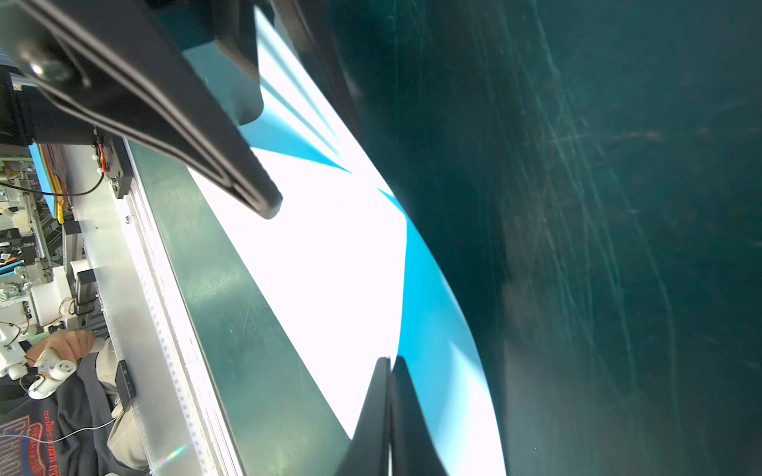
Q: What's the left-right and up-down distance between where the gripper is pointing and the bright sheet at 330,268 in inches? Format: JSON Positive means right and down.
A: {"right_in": -1.2, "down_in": -0.1}
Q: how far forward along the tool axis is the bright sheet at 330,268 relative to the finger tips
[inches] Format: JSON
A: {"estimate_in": 2.4}
